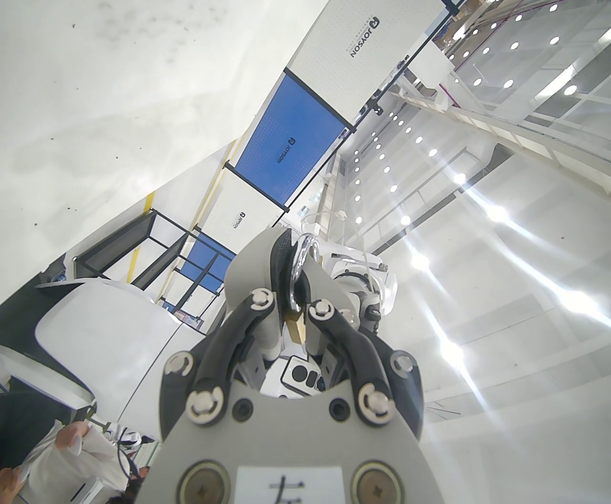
Tell me the distance between the camera and the spot at column 160, row 227. Answer in meters.

2.89

Along the viewing direction, how far away is the spot at column 217, row 78? Answer in meters.

0.30

From the camera's viewpoint, is the spot at column 103, row 125 closer in than the spot at column 217, row 227?

Yes.

Let me know the depth of the spot at column 449, row 326. Answer in meters.

6.04

In this picture, how far from the camera is the spot at column 431, row 217? Answer in meters.

6.78

How far off is the spot at column 103, row 125 from the spot at column 217, row 78? Answer in meters.

0.18

Give me the range from the camera to the spot at column 540, row 338. Answer in meters.

4.94

How far apart, point to point, are the spot at column 431, row 217 and the spot at column 217, row 227? Answer in meters.

6.09

